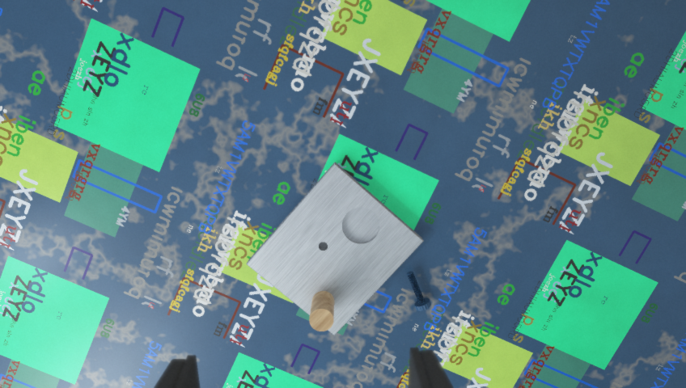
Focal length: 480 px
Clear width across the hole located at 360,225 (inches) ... 1.1
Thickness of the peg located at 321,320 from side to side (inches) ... 0.6
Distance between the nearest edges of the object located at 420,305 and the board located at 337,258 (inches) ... 0.3
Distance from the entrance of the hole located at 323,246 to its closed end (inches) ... 0.3
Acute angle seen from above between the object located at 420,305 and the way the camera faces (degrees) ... 22
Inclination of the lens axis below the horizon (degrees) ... 79
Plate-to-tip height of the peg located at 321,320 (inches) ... 1.2
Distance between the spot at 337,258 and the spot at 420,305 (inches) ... 2.8
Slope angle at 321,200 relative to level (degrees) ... 0
